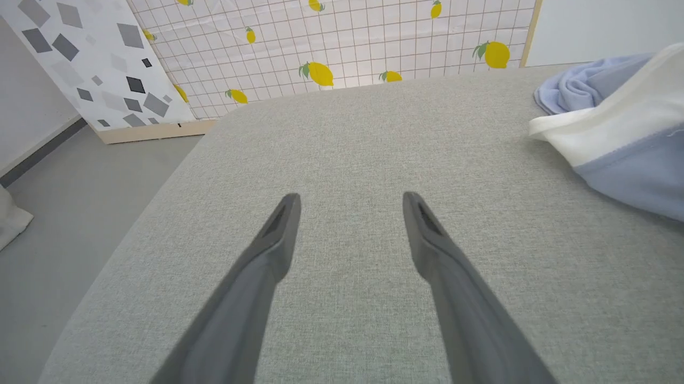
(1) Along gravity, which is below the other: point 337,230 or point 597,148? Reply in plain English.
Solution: It's point 337,230.
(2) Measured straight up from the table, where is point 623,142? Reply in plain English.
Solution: Its height is 4.0 centimetres.
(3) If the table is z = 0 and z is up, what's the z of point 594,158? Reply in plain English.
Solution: It's 2.3 centimetres up.
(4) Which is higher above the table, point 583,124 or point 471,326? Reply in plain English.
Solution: It's point 471,326.
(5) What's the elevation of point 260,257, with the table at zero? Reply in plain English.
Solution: Its height is 12.9 centimetres.
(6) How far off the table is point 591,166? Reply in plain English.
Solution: Its height is 1.6 centimetres.
